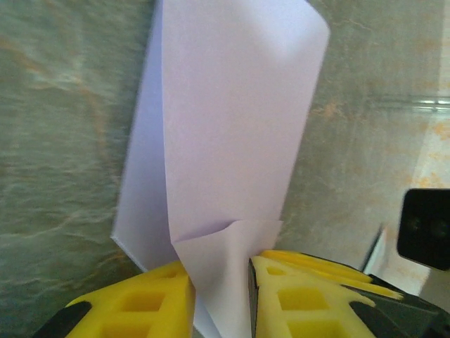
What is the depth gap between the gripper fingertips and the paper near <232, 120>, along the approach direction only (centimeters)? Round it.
around 4 centimeters

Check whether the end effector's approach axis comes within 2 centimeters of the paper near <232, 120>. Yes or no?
no

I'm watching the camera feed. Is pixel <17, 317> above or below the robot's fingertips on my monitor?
below

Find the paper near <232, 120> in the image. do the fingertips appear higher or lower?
lower

